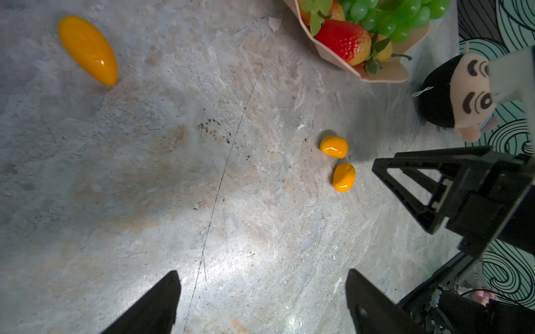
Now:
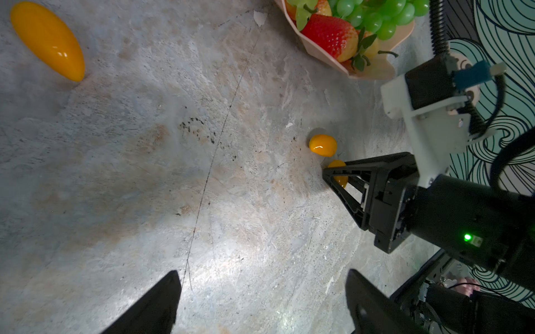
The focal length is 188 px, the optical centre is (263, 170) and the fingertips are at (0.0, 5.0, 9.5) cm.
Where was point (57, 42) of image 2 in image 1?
[95, 51]
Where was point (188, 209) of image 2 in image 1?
[204, 204]
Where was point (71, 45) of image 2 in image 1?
[107, 54]
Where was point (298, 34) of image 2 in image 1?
[311, 39]
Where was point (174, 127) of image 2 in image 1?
[193, 127]
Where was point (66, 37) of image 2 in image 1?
[103, 46]
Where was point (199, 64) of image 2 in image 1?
[217, 69]
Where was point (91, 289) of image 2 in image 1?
[118, 273]
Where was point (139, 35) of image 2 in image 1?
[163, 42]
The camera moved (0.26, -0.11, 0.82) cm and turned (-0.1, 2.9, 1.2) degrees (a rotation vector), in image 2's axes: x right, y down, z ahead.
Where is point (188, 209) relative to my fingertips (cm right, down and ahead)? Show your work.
Match in image 1: (204, 204)
Lens distortion: small
With the camera's turn undone = (204, 204) rotated by (0.1, -2.9, -1.2) degrees = (194, 206)
Disparity in x = 194 - 188 = 6 px, too small to triangulate
Depth by eye ≈ 16.3 cm
Right of the camera ≈ -6.5 cm
Down from the camera ≈ 3.1 cm
From the fingertips = (right, down, depth) - fingertips = (-6.5, 3.1, 16.3) - (0.0, 5.0, 9.5) = (-6.5, -1.9, 6.8) cm
Between the fingers? no
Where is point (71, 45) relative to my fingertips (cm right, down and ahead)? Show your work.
Match in image 1: (107, 54)
Lens distortion: small
With the camera's turn undone = (107, 54) rotated by (0.1, -2.9, -1.2) degrees = (87, 52)
Disparity in x = 87 - 71 = 16 px
Pixels from centre = 87 - 263 = -176 px
Depth = (focal length · move right - pixels from centre · move ahead) / disparity = (188 · 0.26 - (-176) · 0.82) / 16 = (48.88 - (-144.32)) / 16 = 193.2 / 16 = 12.1 cm
Right of the camera ≈ -12.4 cm
Down from the camera ≈ -7.6 cm
From the fingertips = (right, down, depth) - fingertips = (-12.4, -7.6, 12.1) - (0.0, 5.0, 9.5) = (-12.4, -12.6, 2.6) cm
Between the fingers? no
